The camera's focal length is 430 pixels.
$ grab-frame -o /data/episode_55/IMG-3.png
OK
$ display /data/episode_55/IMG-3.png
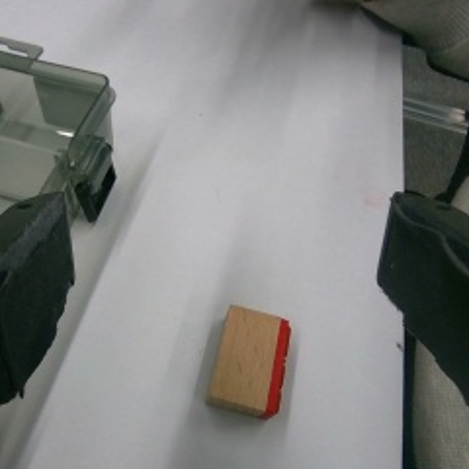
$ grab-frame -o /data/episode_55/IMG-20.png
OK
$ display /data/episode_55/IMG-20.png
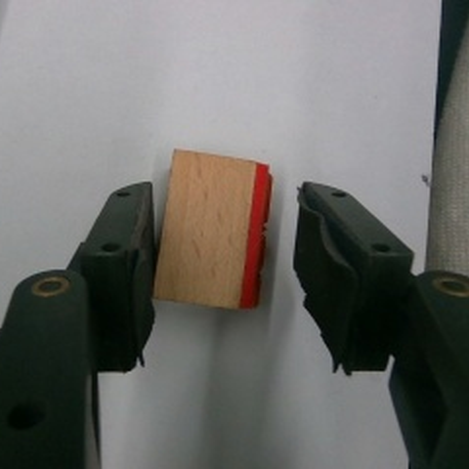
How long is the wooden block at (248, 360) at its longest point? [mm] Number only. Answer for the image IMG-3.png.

36

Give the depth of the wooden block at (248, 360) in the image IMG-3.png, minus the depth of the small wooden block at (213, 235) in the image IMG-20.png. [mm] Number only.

54

